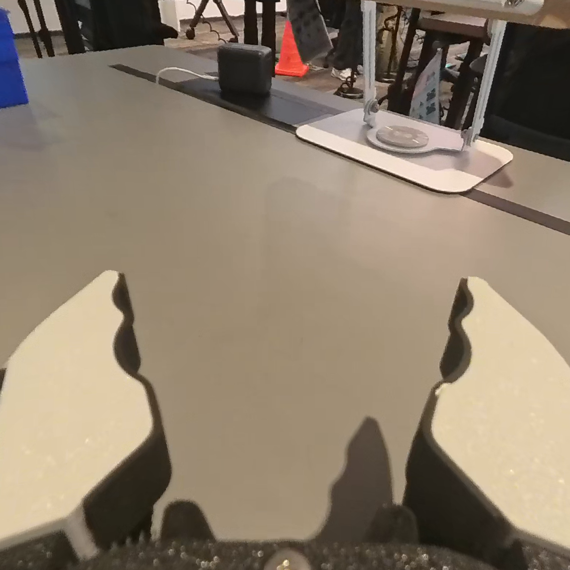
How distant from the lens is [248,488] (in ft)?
0.574

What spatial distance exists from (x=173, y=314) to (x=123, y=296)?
5.56 inches

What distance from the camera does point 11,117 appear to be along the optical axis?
1.695 ft

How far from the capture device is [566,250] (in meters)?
0.328

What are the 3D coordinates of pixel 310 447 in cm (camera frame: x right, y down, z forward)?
(1.3, 7.8, 19.1)

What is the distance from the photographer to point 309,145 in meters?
0.482

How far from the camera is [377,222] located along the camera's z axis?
0.354 meters

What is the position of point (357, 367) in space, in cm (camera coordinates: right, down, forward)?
(4.2, 4.8, 22.9)

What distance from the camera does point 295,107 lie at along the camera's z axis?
1.952ft

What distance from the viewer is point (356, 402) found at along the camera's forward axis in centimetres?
21.1

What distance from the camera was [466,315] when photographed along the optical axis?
10.2 cm

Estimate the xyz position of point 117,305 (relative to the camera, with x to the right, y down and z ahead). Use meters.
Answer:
(-0.044, 0.006, 0.107)

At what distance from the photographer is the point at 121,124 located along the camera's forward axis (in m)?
0.514
